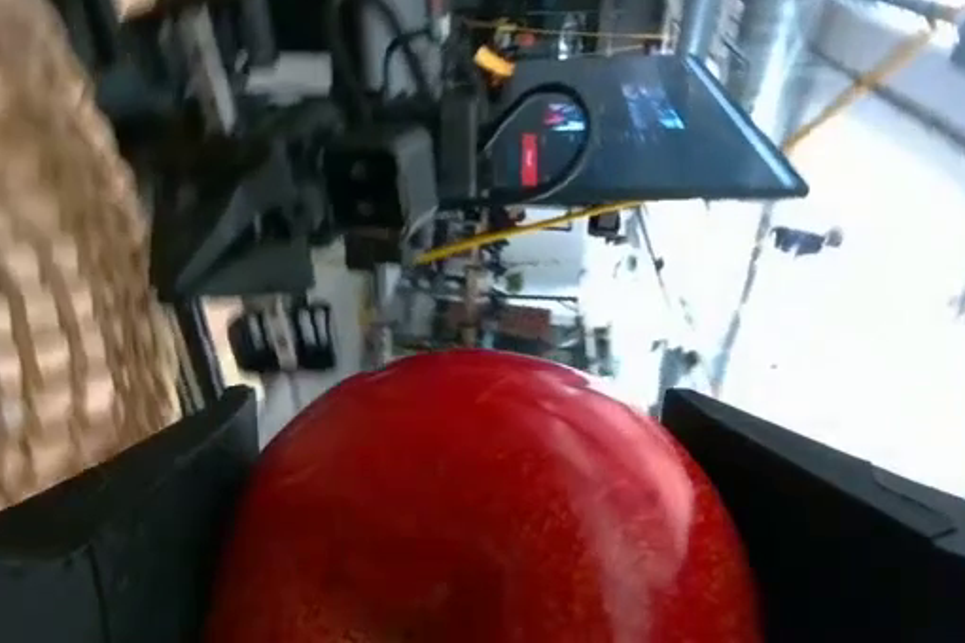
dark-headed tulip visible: No
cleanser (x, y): No cleanser visible
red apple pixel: (483, 473)
